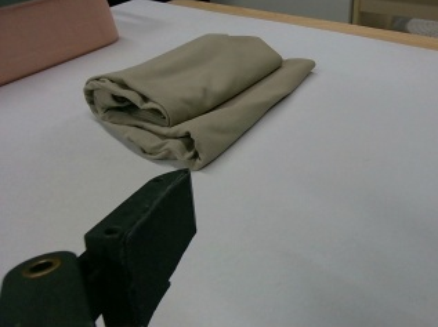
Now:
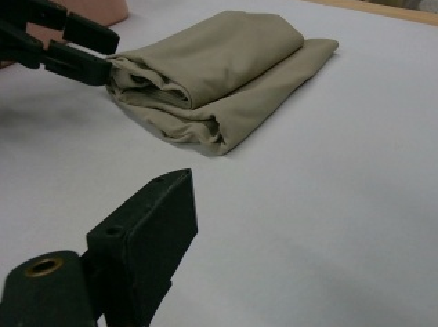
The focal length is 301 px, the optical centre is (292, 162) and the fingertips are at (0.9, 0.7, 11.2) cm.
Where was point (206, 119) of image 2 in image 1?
[182, 136]
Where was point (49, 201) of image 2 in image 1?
[27, 217]
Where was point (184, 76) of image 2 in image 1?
[162, 95]
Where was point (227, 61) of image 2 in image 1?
[206, 81]
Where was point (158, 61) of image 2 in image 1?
[138, 81]
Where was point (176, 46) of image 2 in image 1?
[156, 67]
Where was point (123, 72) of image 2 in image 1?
[105, 92]
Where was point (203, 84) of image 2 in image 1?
[181, 103]
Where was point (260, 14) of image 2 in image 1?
[241, 36]
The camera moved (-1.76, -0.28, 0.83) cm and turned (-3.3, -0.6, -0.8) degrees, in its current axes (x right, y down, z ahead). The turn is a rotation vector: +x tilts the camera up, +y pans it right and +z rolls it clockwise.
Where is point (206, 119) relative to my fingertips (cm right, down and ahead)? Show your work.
Match in image 1: (182, 136)
Lens distortion: small
With the camera's turn undone = (182, 136) rotated by (3.3, 0.6, 0.8) degrees = (185, 117)
Parallax in x = 185 − 206 = -21 px
Pixels from centre = 185 − 292 = -107 px
Depth = (focal length × move right − pixels from centre × move ahead) / parallax = (301 × (-1.76) − (-107) × 0.83) / (-21) = (-529.76 − (-88.81)) / (-21) = -440.95 / (-21) = 21.0 cm
Right of the camera = (x − centre x) × depth / focal length = (206 − 292) × 21.0 / 301 = -6.0 cm
Down from the camera = (y − centre y) × depth / focal length = (119 − 162) × 21.0 / 301 = -3.0 cm
Offset = (right, down, depth) − fingertips = (-6.0, -3.0, 21.0) − (0.9, 0.7, 11.2) = (-6.9, -3.7, 9.8) cm
Between the fingers? no
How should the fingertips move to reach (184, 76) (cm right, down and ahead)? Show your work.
Match in image 1: (162, 95)
Lens distortion: small
With the camera's turn undone = (162, 95) rotated by (3.3, 0.6, 0.8) degrees = (165, 75)
Parallax in x = 165 − 184 = -19 px
Pixels from centre = 165 − 292 = -127 px
Depth = (focal length × move right − pixels from centre × move ahead) / parallax = (301 × (-1.76) − (-127) × 0.83) / (-19) = (-529.76 − (-105.41)) / (-19) = -424.35 / (-19) = 22.3 cm
Right of the camera = (x − centre x) × depth / focal length = (184 − 292) × 22.3 / 301 = -8.0 cm
Down from the camera = (y − centre y) × depth / focal length = (76 − 162) × 22.3 / 301 = -6.4 cm
Offset = (right, down, depth) − fingertips = (-8.0, -6.4, 22.3) − (0.9, 0.7, 11.2) = (-8.9, -7.1, 11.1) cm
Between the fingers? no
